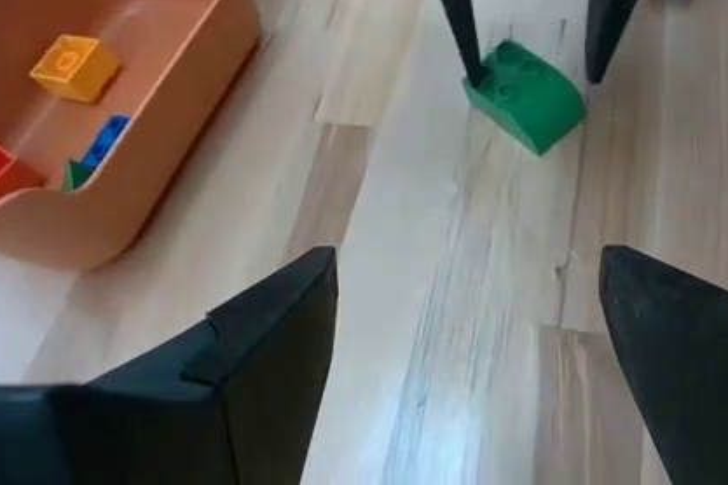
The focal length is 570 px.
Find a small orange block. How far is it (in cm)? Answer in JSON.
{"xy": [74, 68], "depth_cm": 32.3}
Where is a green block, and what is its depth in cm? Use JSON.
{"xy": [528, 98], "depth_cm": 25.4}
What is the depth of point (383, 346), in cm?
22.9
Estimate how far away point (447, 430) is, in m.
0.21
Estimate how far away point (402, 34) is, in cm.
31.5
